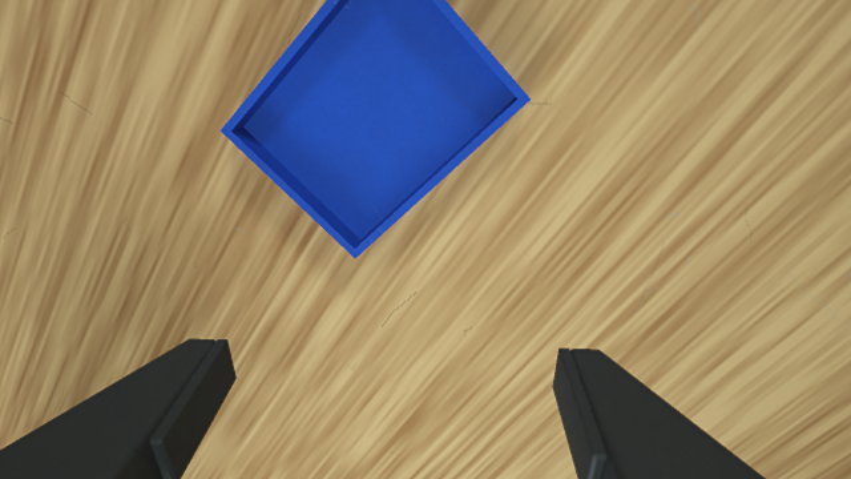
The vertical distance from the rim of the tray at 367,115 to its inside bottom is 8 millimeters.
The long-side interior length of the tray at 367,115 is 70 millimeters.
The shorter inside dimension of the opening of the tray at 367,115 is 53 millimeters.
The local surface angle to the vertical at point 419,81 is 90 degrees.
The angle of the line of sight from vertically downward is 23 degrees.
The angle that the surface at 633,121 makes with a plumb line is 90 degrees.
